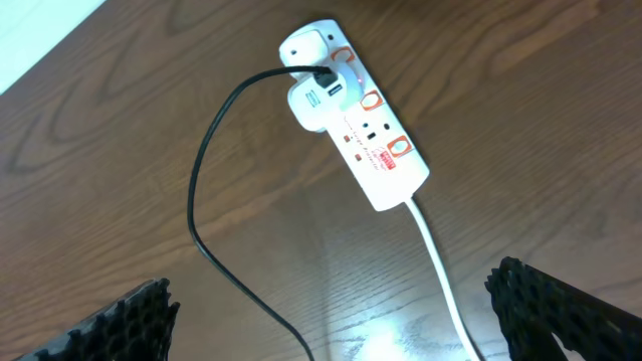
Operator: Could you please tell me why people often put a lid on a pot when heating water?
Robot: A lid keeps heat and steam in, so the water boils sooner.
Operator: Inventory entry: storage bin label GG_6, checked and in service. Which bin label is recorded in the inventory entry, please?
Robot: Bin label GG_6
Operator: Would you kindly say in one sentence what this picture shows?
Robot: A white power strip with plugs in it lies on a brown wood-grain surface, seen from above between two dark gripper fingers.
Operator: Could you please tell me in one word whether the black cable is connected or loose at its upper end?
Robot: Connected
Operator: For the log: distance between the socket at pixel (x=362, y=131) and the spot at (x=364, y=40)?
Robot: Approximately 10.3 cm.
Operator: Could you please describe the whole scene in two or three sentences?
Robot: The view looks down on a brown wood-grain surface with a white extension strip that has orange-red switches. A black cable runs from a white adapter plugged into the strip, and the strip's own white cord leads towards the bottom edge. Dark, textured gripper fingers show at the lower left and lower right, and a pale area fills the upper left corner.
